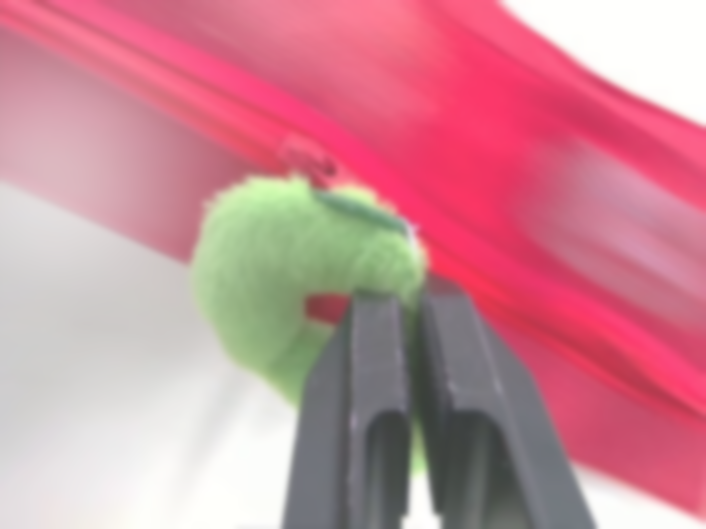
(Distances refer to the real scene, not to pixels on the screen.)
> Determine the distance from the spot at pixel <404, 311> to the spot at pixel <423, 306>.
0.4cm.
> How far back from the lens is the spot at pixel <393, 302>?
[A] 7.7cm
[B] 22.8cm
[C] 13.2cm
A
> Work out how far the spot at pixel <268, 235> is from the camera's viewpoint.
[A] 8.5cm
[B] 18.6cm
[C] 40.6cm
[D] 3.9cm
A
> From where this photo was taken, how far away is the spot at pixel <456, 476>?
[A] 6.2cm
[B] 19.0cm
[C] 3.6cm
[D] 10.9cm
A
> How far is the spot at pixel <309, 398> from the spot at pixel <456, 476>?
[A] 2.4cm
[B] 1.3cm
A
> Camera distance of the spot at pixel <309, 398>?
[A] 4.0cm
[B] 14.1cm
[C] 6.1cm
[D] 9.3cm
C
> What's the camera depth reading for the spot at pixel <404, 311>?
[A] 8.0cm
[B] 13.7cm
A
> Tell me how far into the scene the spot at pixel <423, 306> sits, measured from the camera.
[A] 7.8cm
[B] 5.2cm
A
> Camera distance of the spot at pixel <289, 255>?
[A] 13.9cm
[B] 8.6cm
B
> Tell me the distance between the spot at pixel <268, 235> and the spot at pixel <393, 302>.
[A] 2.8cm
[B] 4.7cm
A
